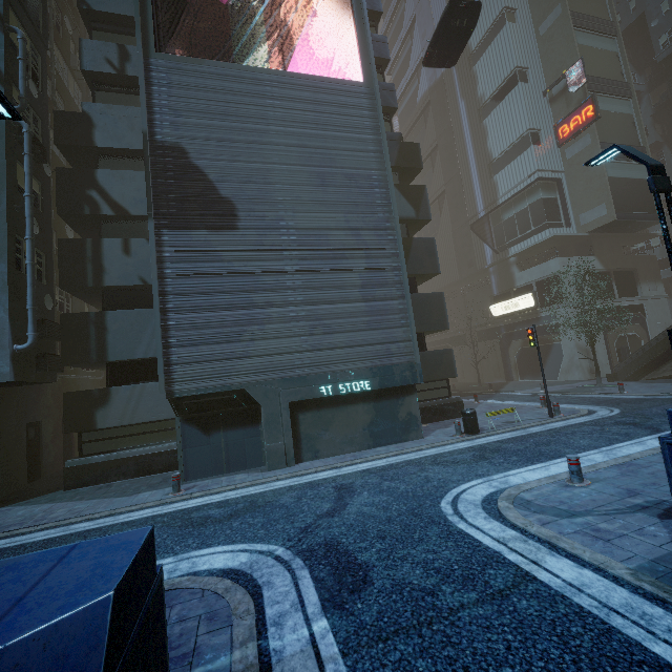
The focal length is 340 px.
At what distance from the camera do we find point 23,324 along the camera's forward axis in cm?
1188

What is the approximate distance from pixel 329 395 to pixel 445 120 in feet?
134

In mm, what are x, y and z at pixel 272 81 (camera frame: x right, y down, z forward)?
(-2523, -10112, 13344)

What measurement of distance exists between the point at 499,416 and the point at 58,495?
17.9m

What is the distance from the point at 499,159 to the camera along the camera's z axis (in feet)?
107

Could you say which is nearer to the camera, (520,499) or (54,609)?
(54,609)

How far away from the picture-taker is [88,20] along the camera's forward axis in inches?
592

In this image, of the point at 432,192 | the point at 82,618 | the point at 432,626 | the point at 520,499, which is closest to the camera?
the point at 82,618

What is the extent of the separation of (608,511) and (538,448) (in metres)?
4.43

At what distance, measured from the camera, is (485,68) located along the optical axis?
108 feet

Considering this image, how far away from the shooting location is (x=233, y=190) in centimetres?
1228

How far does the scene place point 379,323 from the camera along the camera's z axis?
43.1 ft

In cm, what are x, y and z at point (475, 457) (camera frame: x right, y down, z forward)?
(418, 365, 1010)

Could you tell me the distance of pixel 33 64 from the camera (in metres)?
14.4

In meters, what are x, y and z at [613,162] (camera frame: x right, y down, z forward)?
(22.73, -14.22, 27.50)

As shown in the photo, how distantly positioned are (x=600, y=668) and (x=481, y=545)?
228 centimetres

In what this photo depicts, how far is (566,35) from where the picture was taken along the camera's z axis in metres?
28.3

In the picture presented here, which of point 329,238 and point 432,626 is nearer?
point 432,626

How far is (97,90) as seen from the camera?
14.8m

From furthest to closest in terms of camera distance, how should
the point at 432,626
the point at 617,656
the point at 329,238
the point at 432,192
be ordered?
the point at 432,192, the point at 329,238, the point at 432,626, the point at 617,656

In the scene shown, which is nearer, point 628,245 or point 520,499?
point 520,499

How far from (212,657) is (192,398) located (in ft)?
26.9

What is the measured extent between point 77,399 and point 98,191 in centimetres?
838
